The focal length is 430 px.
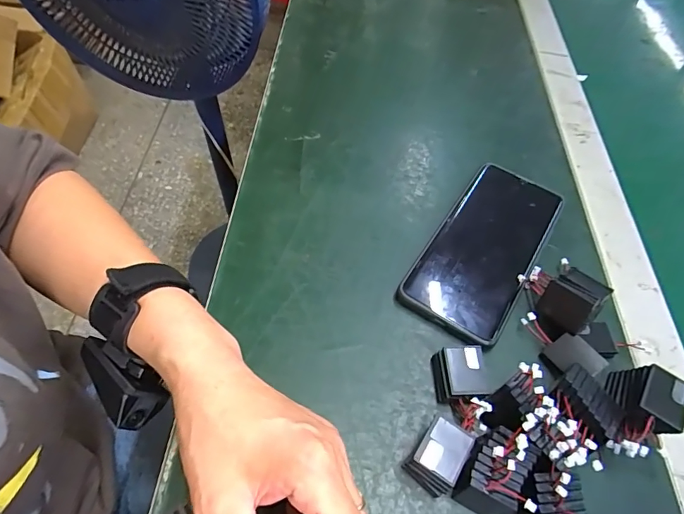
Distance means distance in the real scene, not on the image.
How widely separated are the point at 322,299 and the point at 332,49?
31.3 cm

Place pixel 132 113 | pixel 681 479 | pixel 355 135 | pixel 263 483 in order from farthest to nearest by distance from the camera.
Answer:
pixel 132 113, pixel 355 135, pixel 681 479, pixel 263 483

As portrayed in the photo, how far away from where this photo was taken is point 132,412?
0.269m

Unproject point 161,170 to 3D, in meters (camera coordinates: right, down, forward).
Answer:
(-0.536, -0.256, 1.288)

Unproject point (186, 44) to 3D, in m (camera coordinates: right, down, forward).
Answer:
(-0.194, -0.264, 0.542)

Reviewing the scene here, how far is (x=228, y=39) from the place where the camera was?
0.531 metres

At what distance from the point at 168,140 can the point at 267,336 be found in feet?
3.996

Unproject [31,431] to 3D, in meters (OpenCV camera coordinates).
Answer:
(-0.182, 0.102, 0.255)

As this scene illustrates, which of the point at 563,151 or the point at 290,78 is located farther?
the point at 290,78

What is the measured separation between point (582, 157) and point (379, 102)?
0.670 ft

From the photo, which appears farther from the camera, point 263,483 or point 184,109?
point 184,109

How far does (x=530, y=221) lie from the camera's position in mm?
348

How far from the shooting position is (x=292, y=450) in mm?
197

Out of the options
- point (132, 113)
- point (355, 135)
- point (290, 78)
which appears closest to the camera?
point (355, 135)

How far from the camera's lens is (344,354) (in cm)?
29.4

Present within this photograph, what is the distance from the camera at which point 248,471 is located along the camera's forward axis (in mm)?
200

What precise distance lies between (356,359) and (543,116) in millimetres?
330

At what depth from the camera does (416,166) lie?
39.1 cm

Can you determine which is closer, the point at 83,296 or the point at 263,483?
the point at 263,483

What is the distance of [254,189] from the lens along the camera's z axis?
0.372 metres

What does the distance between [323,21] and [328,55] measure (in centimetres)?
6.5

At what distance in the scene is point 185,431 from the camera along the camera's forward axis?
0.211m

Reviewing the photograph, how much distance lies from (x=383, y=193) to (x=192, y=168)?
1.051 metres
